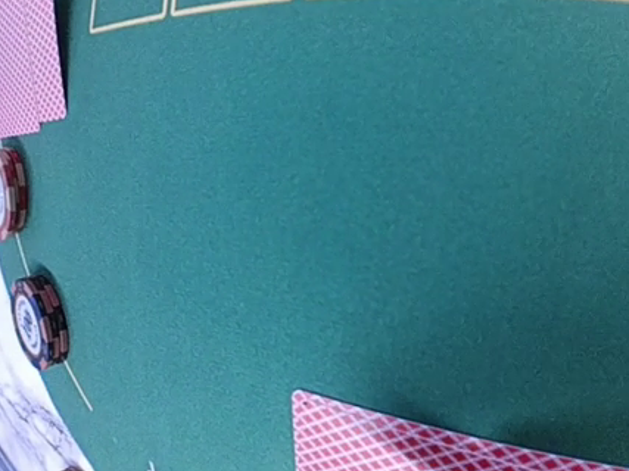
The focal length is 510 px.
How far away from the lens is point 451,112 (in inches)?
3.44

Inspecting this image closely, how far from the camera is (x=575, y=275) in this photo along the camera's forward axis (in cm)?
7.8

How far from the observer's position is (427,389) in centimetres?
9.8

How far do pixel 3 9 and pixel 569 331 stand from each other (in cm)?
23.1

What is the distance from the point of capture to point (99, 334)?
0.567 feet

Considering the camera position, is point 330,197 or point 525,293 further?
point 330,197

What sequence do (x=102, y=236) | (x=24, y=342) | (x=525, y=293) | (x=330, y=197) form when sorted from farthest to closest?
(x=24, y=342) > (x=102, y=236) > (x=330, y=197) > (x=525, y=293)

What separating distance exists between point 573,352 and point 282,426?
2.98 inches

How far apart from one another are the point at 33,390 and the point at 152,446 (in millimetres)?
120

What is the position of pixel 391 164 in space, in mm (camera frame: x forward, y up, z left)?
(96, 14, -15)

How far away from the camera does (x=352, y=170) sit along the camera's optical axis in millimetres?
101

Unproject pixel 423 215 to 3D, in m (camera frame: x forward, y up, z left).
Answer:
(0.094, 0.004, -0.020)

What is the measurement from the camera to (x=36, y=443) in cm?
25.6

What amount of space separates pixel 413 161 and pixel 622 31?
45 mm

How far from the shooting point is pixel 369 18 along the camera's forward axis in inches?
3.70

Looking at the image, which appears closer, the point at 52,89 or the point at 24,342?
the point at 52,89

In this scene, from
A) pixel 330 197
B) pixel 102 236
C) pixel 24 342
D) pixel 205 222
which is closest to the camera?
pixel 330 197

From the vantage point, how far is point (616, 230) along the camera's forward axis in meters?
0.073

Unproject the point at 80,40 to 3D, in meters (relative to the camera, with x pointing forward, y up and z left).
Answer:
(0.156, 0.068, 0.083)

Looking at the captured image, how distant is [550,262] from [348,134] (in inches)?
1.83

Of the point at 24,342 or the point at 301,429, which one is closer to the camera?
the point at 301,429

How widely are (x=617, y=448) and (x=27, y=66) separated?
0.734 feet

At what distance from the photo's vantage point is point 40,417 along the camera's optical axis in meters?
0.240
